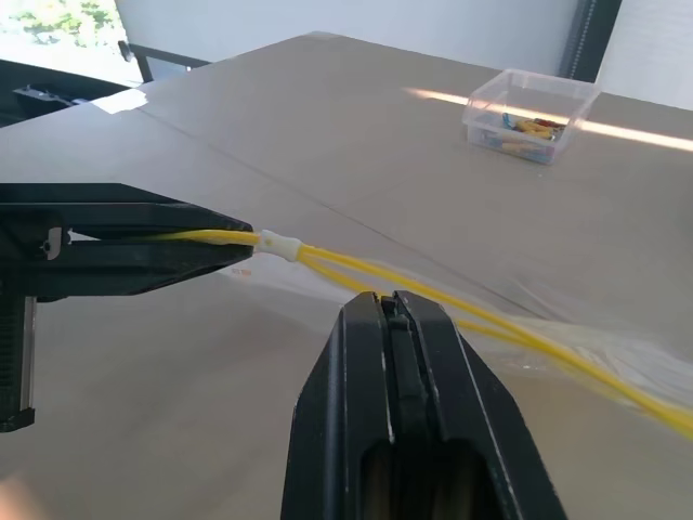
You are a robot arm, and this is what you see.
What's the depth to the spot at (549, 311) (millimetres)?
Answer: 266 millimetres
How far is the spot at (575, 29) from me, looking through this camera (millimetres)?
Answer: 728 millimetres
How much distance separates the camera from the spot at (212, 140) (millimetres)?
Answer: 472 millimetres
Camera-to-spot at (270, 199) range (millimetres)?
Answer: 374 millimetres
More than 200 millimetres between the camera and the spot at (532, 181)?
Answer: Yep
